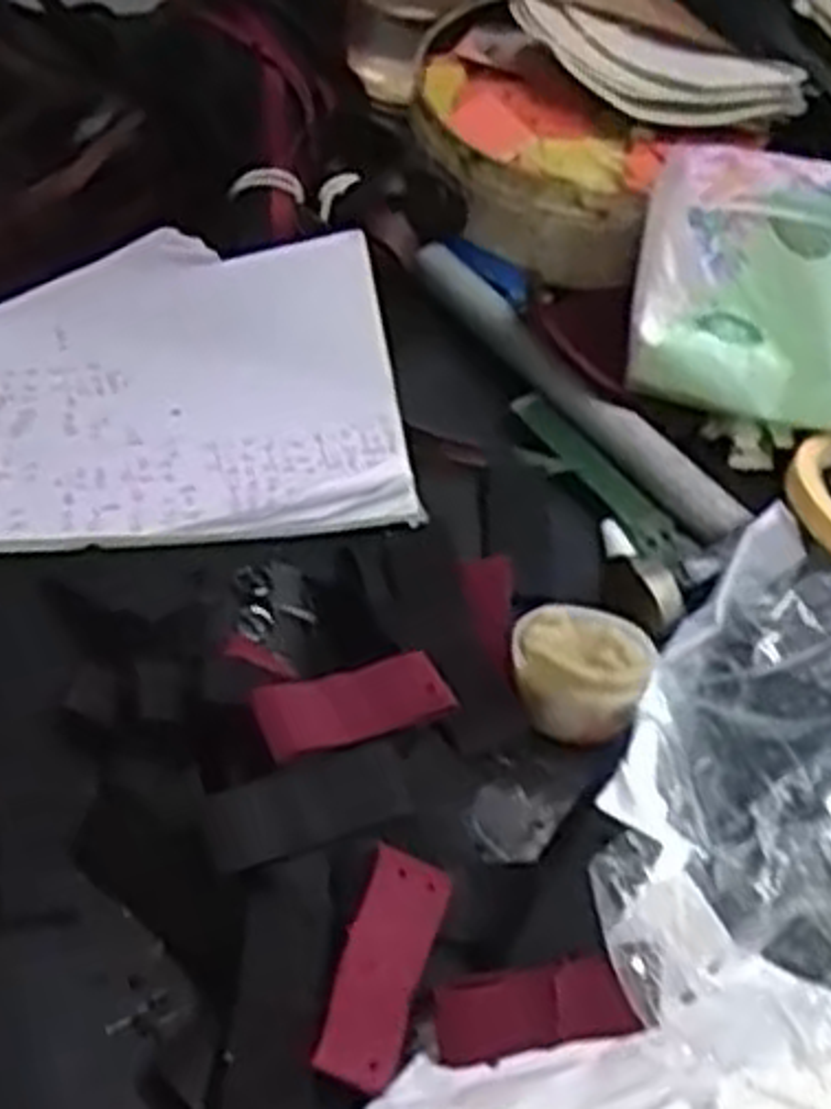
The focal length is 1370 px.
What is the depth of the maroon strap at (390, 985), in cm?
39.5
